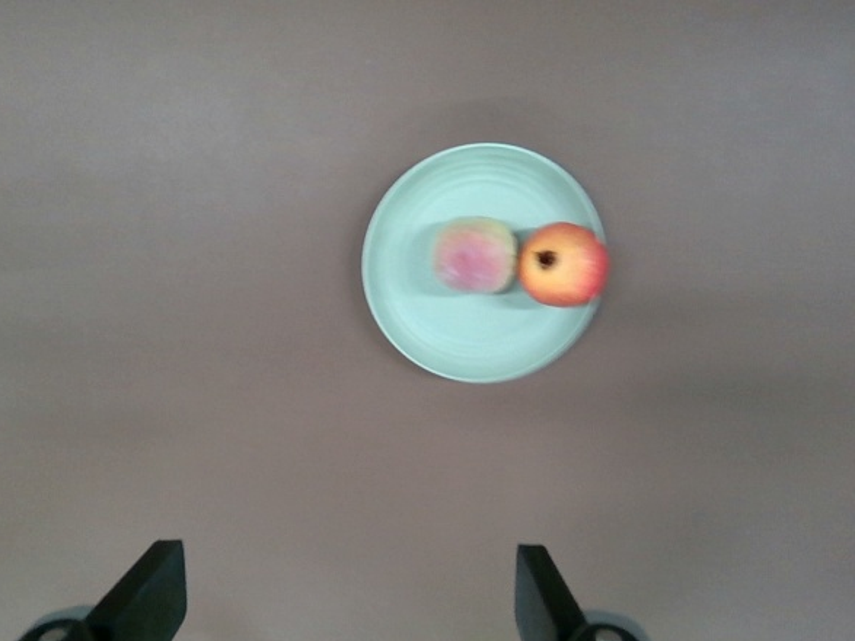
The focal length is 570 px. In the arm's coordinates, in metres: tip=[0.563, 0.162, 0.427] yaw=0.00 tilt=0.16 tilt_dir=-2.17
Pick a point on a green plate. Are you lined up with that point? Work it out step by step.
Green plate: pixel (478, 338)
Spot straight below the gripper: (414, 311)
Offset right in the picture ≈ 0.064 m
Offset up in the picture ≈ -0.028 m
Picture right, in the arm's axes = (cos(yaw), sin(yaw)) = (cos(0.00), sin(0.00)) = (1.000, 0.000)
Picture up, in the arm's axes = (-sin(yaw), cos(yaw)) = (0.000, 1.000)
Move = offset right × picture right + offset up × picture up = 0.064 × (1.000, 0.000) + (-0.028) × (0.000, 1.000) = (0.064, -0.028) m
Target = tip + move = (0.563, 0.162) + (0.064, -0.028) = (0.627, 0.134) m
Distance to move = √(0.064² + (-0.028)²) = 0.070 m
Lined up (within 0.02 m)? 0.070 ≥ 0.02, so no
